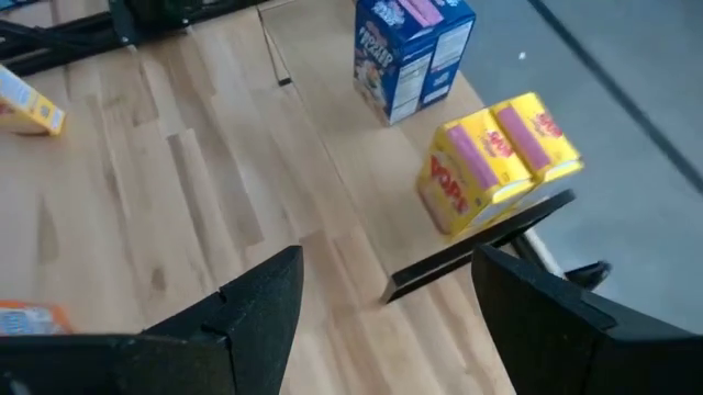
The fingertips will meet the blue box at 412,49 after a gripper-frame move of 3.6 centimetres to the right, 6.8 centimetres up and 24.3 centimetres forward.
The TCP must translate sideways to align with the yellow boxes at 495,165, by 8.9 centimetres to the right.
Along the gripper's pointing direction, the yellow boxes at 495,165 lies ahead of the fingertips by 15.5 centimetres.
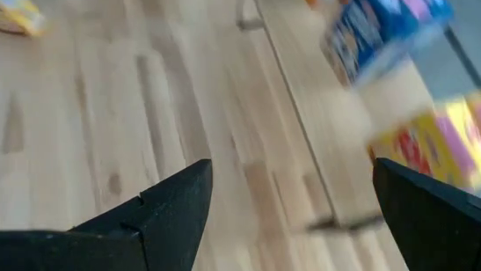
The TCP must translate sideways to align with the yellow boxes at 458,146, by 14.7 centimetres to the right.
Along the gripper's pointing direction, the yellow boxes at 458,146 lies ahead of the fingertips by 11.8 centimetres.
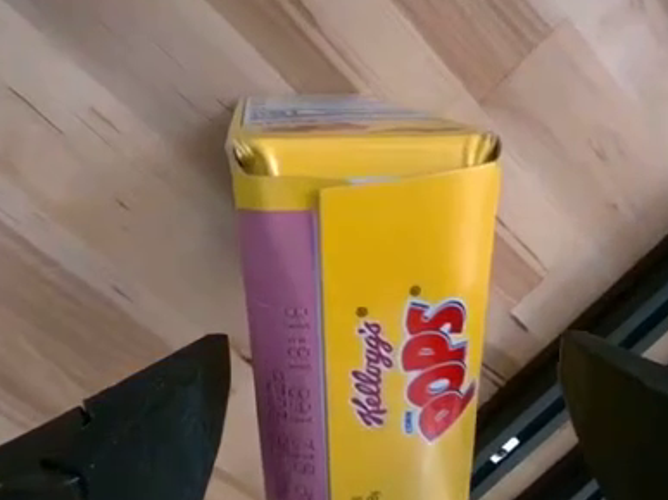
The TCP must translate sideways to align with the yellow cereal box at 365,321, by 0.8 centimetres to the left.
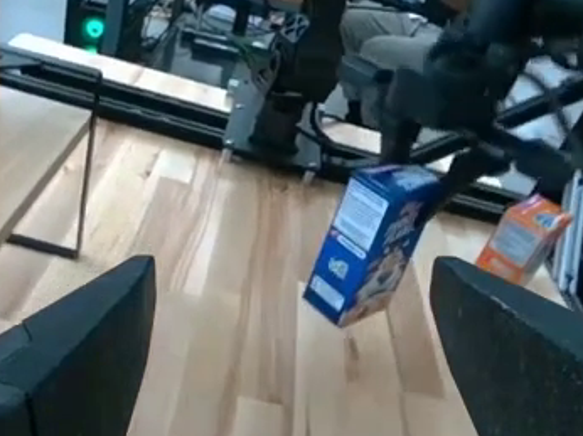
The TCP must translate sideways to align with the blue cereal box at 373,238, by 7.8 centimetres to the right.
